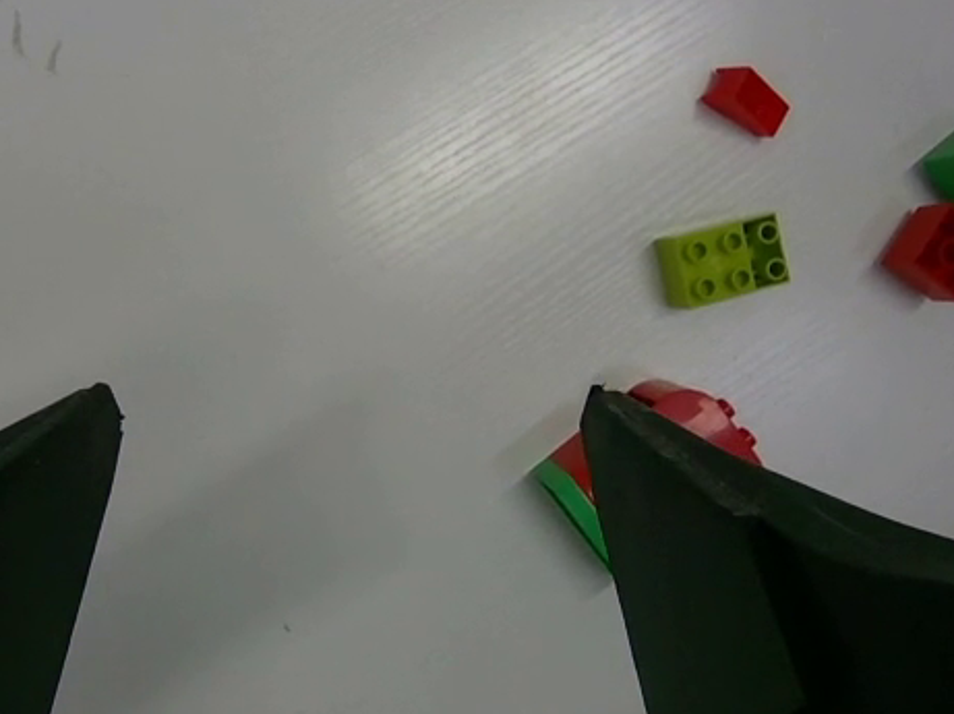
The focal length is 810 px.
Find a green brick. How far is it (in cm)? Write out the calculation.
Location: (719, 263)
Edge pixels: (662, 277), (783, 248)
Size in pixels = √((783 − 662)² + (277 − 248)²) = 124 px
Real size ≈ 5.2 cm
Depth = focal length × real size / size in pixels = 810 × 5.2 / 124 = 34.0 cm
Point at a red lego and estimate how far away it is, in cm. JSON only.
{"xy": [940, 253], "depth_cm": 34.9}
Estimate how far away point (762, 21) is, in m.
0.359
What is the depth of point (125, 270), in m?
0.339
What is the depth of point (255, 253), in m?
0.343
